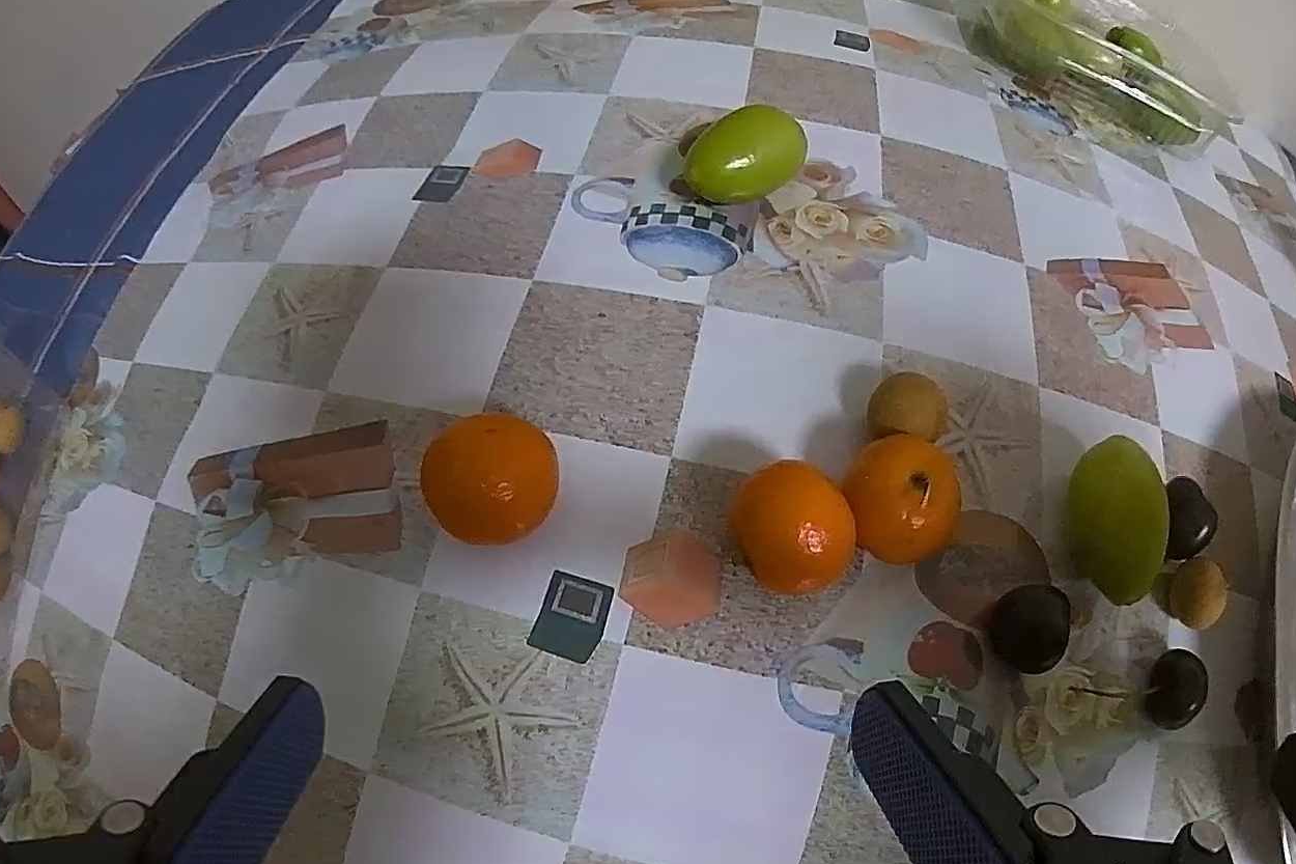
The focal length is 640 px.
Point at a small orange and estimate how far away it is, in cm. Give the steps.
Pixel: (487, 469)
Opposite edges: (420, 478), (558, 478)
Size in pixels = 558 - 420 = 138 px
Physical size ≈ 3.9 cm
Distance = focal length · physical size / size in pixels = 640 · 3.9 / 138 = 18.1 cm
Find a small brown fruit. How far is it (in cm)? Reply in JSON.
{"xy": [908, 403], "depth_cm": 17.7}
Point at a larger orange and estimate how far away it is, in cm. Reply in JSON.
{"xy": [902, 492], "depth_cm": 15.9}
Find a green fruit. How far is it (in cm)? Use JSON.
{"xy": [1116, 492], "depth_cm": 14.6}
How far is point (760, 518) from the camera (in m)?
0.162
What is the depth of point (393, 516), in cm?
20.8
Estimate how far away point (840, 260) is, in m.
0.221
